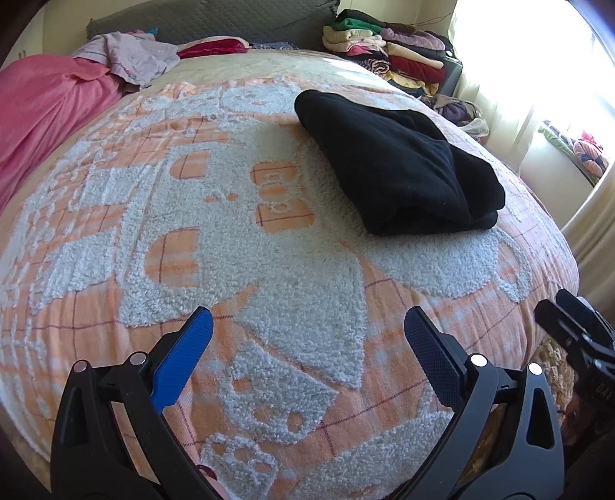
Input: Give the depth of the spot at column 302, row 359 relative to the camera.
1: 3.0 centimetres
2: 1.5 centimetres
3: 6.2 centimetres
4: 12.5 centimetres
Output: 4: 12.5 centimetres
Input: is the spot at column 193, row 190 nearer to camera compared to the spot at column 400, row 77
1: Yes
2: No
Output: 1: Yes
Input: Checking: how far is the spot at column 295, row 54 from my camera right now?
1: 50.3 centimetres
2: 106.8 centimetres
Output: 2: 106.8 centimetres
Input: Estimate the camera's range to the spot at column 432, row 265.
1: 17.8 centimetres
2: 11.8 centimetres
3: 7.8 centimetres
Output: 1: 17.8 centimetres
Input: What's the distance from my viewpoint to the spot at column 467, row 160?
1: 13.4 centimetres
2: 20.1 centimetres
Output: 2: 20.1 centimetres
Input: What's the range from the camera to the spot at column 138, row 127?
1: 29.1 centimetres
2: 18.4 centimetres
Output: 1: 29.1 centimetres
